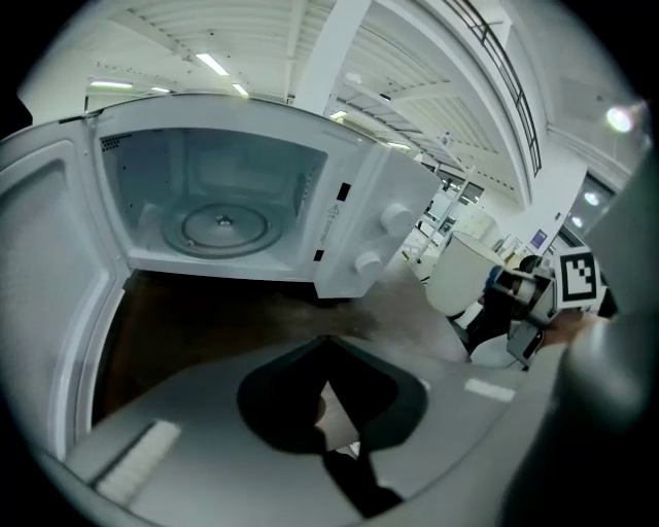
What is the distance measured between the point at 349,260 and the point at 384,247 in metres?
0.05

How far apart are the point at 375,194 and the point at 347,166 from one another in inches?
1.71

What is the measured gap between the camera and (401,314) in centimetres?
31.8

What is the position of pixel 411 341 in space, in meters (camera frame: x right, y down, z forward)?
(0.165, 0.155, 0.271)

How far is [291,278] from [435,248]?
544.7 centimetres

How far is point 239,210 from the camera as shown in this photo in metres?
0.32

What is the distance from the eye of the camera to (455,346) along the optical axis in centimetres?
29.6

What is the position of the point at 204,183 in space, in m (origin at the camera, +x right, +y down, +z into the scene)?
(-0.317, -0.205, 0.309)

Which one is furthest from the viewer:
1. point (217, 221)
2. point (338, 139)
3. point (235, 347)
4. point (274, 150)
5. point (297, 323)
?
point (274, 150)

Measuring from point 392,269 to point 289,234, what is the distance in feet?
1.05

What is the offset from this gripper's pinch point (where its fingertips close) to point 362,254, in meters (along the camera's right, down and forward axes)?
(0.040, -0.066, 0.102)

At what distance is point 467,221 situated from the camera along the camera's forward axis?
136.52 inches

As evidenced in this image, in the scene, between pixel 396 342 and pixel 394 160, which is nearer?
pixel 394 160

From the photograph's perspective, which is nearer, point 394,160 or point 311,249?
point 394,160

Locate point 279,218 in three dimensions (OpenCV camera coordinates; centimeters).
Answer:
(-11.5, -10.6, 34.8)

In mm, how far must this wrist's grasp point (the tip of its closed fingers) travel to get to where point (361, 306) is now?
199

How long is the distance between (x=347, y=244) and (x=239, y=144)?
1.185 feet

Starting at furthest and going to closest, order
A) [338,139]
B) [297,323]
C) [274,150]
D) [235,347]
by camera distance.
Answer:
1. [274,150]
2. [297,323]
3. [235,347]
4. [338,139]

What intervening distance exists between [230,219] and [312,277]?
0.21 meters

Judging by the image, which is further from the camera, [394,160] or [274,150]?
[274,150]

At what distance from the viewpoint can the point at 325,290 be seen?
256 mm

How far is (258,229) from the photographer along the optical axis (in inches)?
11.71

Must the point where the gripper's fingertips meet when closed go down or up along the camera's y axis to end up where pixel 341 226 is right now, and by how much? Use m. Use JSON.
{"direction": "up", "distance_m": 0.102}

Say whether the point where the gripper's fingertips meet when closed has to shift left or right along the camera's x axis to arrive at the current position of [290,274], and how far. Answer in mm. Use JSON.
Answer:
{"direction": "left", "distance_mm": 70}

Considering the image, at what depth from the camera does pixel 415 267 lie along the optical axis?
2.32m

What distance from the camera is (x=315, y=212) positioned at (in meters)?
0.19

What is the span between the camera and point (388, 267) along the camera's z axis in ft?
1.48
